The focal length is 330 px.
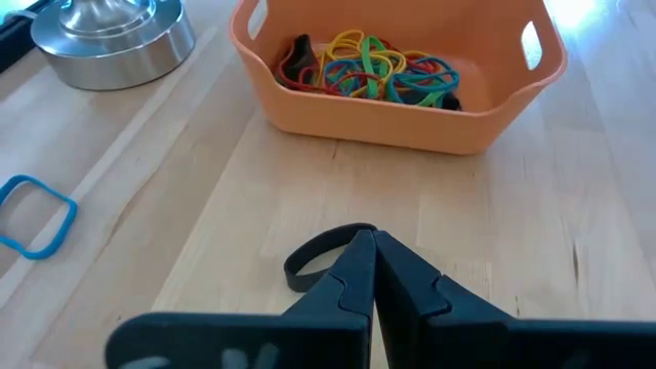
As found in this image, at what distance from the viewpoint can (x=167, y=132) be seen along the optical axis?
25.6cm

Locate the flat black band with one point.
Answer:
(313, 260)

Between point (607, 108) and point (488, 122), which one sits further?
point (607, 108)

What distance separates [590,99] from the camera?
285 mm

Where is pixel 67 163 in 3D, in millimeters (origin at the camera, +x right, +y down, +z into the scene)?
(-191, -18, 238)

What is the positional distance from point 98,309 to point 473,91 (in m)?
0.31

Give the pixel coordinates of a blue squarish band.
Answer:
(36,214)

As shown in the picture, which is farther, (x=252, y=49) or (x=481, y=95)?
(x=481, y=95)

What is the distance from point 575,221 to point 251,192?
216 millimetres

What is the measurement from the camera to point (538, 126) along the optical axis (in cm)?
26.6

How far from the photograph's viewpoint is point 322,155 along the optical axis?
24.6 cm

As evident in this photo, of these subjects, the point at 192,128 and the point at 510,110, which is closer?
the point at 510,110

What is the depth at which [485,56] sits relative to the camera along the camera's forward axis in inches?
11.64

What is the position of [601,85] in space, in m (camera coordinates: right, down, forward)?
(0.244, -0.093, 0.297)

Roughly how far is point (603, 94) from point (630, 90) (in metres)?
0.03

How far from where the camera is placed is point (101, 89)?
0.28m

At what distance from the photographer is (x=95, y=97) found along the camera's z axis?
0.912 feet

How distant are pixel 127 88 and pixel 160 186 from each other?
11.8 centimetres

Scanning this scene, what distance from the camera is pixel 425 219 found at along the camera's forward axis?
0.709 ft
